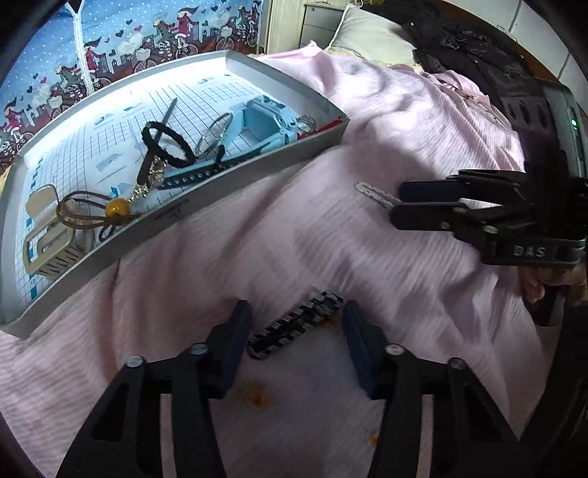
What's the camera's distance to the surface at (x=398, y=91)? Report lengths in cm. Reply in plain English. The estimated depth of the surface at (x=398, y=91) from the camera is 28.0 centimeters.
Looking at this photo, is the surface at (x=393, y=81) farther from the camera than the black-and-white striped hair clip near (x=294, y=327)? yes
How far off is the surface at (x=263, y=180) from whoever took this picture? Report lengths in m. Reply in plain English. Looking through the camera, the surface at (x=263, y=180) is about 0.153 meters away.
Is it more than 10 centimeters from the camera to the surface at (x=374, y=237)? yes
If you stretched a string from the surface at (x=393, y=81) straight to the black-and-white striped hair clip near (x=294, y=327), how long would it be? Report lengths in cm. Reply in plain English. The direct distance between the surface at (x=393, y=81) and the black-and-white striped hair clip near (x=294, y=327) works out to 43.1 centimeters.
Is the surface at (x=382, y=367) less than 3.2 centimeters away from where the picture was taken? no
